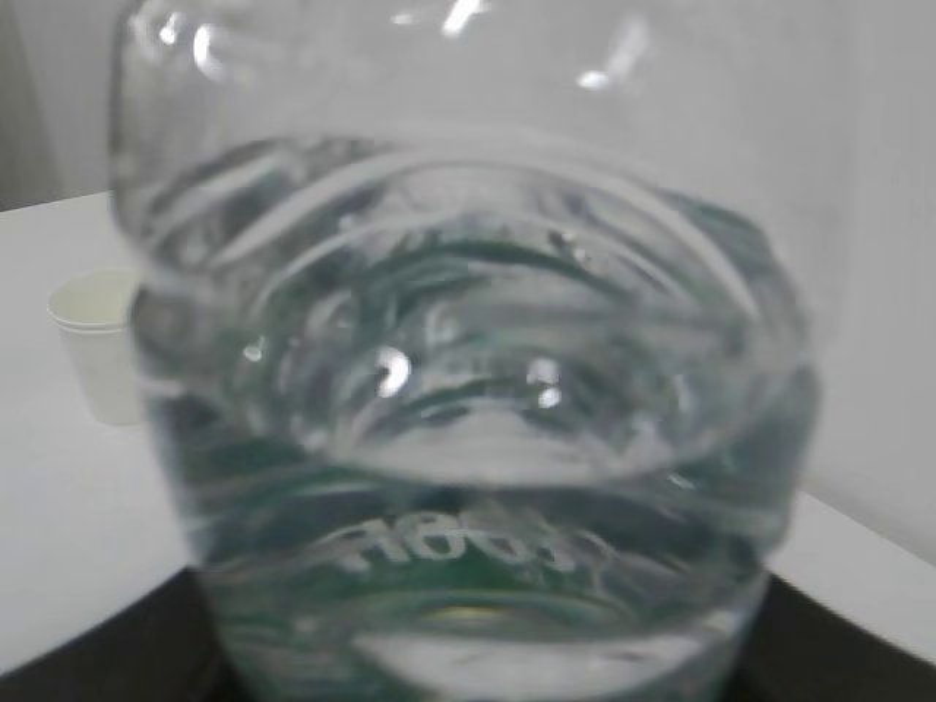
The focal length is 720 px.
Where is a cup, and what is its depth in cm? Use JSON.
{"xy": [95, 344], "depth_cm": 43.6}
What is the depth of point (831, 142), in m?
0.402
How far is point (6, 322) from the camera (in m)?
0.579
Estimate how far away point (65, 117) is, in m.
0.900
